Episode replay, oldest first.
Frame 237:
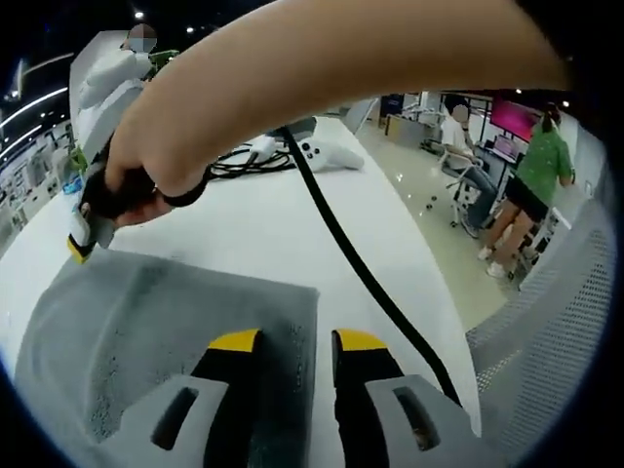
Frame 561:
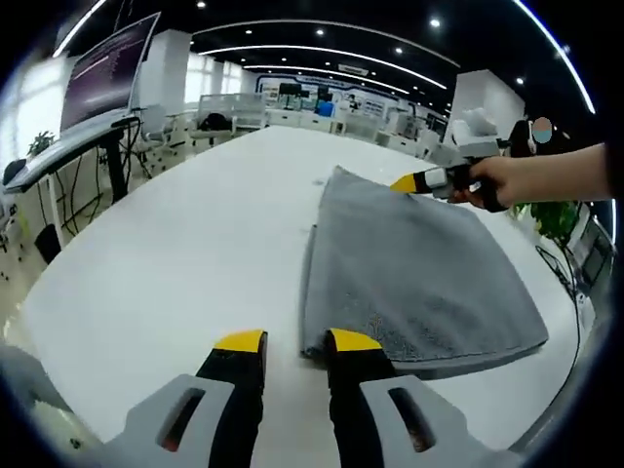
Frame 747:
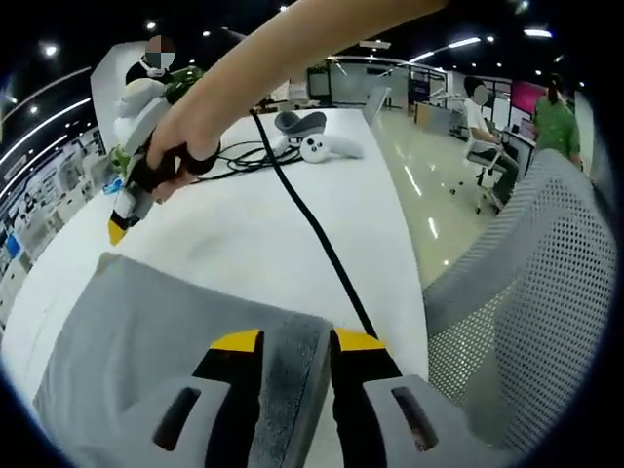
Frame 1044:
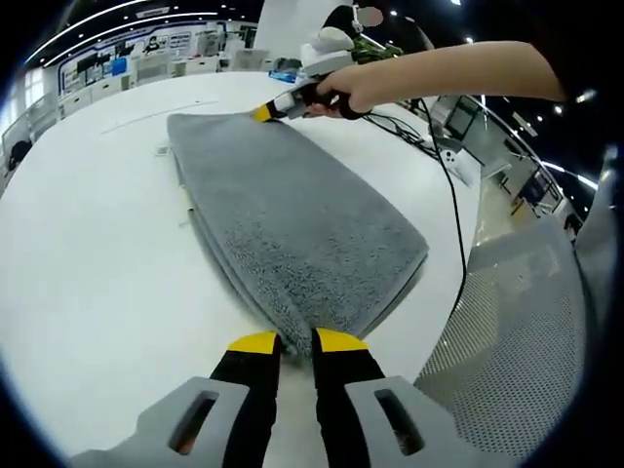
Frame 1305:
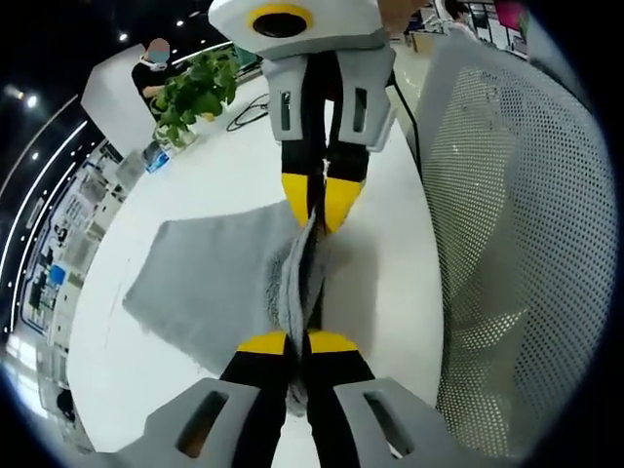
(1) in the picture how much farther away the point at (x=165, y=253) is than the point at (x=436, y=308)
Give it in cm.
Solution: 14.1 centimetres
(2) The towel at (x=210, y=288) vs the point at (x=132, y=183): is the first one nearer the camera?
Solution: yes
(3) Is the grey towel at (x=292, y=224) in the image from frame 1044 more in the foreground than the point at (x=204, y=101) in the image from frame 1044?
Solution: yes
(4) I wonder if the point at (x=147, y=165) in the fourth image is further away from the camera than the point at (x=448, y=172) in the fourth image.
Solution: no
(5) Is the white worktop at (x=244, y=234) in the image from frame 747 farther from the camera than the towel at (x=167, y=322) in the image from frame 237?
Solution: yes
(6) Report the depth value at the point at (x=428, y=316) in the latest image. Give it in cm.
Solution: 13.4 centimetres
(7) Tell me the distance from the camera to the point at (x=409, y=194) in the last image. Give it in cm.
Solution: 20.4 centimetres
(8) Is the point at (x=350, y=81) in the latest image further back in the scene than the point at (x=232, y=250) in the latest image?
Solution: no
